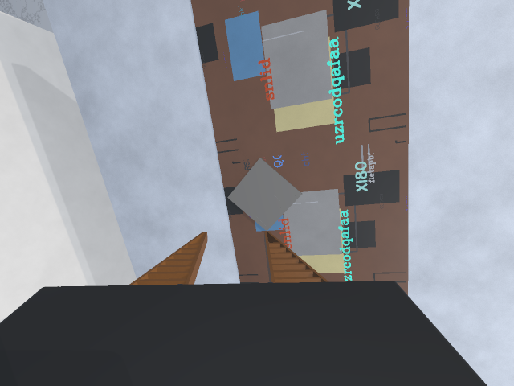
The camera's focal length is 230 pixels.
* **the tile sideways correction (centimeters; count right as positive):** 3.0
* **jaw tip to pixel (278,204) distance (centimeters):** 14.6
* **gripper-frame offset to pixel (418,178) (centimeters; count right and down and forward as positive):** (20.5, -1.1, 10.6)
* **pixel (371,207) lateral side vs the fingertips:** right
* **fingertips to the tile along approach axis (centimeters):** 14.0
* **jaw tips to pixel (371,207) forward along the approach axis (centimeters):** 11.2
